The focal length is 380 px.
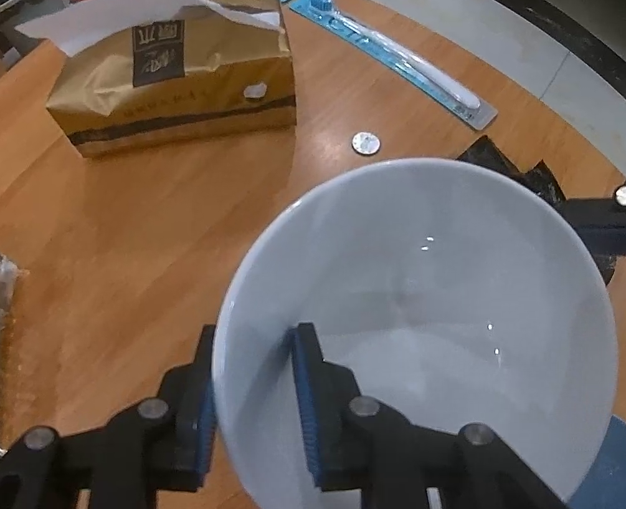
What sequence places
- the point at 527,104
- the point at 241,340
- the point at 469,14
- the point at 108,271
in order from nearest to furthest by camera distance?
the point at 241,340
the point at 108,271
the point at 527,104
the point at 469,14

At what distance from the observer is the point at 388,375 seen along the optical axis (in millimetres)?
141

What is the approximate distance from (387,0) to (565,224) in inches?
48.50

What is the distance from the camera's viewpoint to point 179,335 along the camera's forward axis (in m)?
0.197

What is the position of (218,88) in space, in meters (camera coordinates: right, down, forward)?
(-0.052, -0.095, 0.200)

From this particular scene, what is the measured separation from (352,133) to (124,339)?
193mm

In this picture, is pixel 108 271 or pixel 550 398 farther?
pixel 108 271

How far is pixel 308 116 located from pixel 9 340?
258mm

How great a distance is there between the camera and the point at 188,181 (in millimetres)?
231

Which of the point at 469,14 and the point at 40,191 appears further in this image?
the point at 469,14

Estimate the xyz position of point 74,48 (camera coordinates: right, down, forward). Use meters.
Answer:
(-0.148, -0.132, 0.182)

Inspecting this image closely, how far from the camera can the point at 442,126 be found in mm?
252

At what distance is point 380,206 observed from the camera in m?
0.127

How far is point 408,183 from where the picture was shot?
0.402ft

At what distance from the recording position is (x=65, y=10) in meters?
0.133

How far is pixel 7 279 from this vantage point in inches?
7.38

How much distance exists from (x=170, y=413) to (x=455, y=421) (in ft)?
0.347

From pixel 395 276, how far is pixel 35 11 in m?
1.233

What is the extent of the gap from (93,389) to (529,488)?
213mm

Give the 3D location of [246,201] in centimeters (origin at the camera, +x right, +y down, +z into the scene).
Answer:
(-4.0, -3.2, 22.7)

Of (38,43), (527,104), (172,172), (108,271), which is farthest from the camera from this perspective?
(38,43)

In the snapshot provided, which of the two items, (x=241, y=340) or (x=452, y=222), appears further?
(x=452, y=222)

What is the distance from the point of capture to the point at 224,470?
0.563 ft
